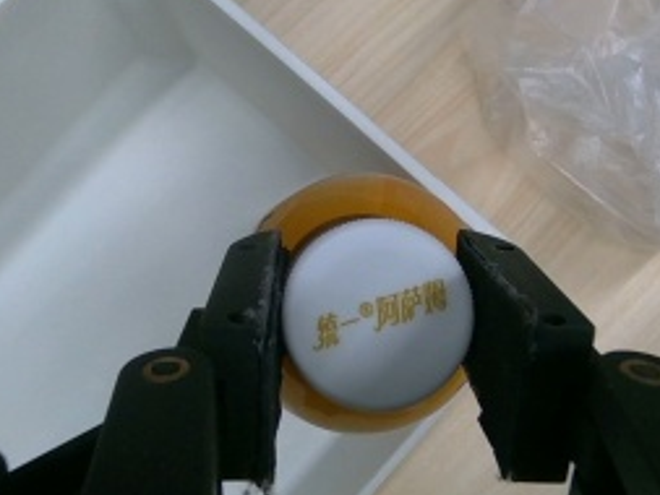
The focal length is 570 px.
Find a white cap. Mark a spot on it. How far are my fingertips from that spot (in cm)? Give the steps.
Where the fingertips would meet: pixel (369, 280), depth ≈ 11.4 cm
White cap: pixel (376, 298), depth ≈ 9.1 cm
Ahead = object depth - fingertip depth = 9.1 - 11.4 = -2.3 cm
Right of the fingertips ≈ -0.1 cm
Down from the fingertips ≈ 0.1 cm
Straight-line distance = √(ahead² + right² + down²) = √((-2.3)² + (-0.1)² + 0.1²) = 2.3 cm
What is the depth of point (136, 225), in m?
0.256
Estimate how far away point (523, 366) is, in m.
0.075
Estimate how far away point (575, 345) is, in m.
0.073
